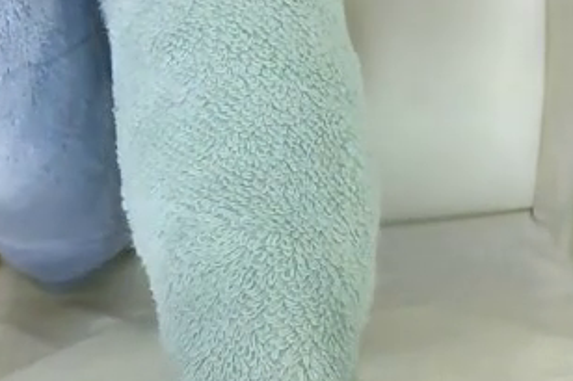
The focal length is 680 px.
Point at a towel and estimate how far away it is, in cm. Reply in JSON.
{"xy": [248, 188], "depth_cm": 11.4}
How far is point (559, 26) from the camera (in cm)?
25.5
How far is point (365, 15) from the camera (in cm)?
26.9
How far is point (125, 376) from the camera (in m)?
0.225
